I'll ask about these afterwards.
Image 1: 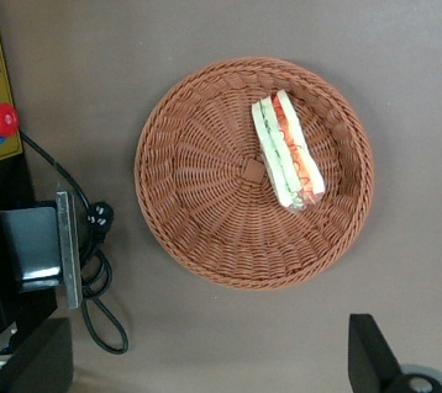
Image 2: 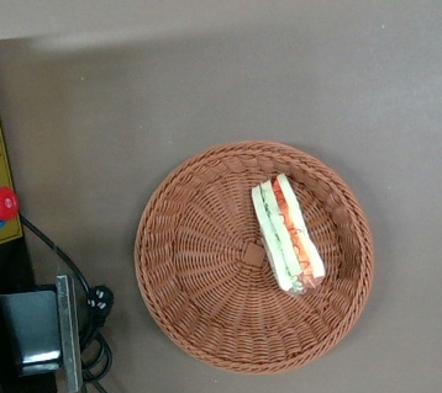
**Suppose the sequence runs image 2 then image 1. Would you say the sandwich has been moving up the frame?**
Yes.

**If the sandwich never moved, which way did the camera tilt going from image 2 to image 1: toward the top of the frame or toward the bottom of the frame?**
Toward the bottom of the frame.

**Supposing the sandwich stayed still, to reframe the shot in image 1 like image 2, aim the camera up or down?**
Up.

